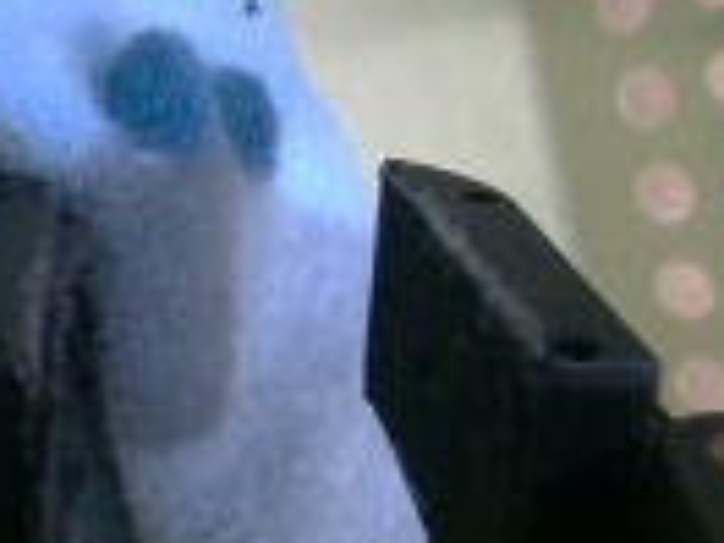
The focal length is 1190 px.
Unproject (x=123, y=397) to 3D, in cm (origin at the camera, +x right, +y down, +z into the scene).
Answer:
(-2.1, 1.1, 10.4)

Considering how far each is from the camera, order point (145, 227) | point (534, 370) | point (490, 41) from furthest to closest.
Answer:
point (490, 41)
point (145, 227)
point (534, 370)

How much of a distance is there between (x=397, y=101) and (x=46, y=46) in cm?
9.9

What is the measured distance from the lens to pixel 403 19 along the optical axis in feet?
0.64

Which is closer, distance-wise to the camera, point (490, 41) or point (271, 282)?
point (271, 282)

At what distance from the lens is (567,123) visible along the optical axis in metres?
0.20

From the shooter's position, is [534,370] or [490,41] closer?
[534,370]

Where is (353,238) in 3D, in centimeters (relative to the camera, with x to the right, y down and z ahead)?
(-0.1, -0.4, 12.8)

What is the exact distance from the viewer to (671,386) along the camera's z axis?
199mm

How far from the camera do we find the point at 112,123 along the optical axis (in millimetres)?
100

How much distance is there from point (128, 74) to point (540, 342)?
0.145ft

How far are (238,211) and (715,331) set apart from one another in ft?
0.35

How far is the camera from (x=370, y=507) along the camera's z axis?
0.381 feet

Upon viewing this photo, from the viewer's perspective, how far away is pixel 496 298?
84mm

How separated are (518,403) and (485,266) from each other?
13mm

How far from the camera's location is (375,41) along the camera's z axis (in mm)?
190

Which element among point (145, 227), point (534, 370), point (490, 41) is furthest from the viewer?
point (490, 41)

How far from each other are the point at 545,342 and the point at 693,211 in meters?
0.12

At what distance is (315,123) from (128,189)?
0.03 m

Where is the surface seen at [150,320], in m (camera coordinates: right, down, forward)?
(-0.018, 0.004, 0.102)

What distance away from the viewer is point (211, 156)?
0.10 meters

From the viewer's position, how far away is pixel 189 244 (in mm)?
108
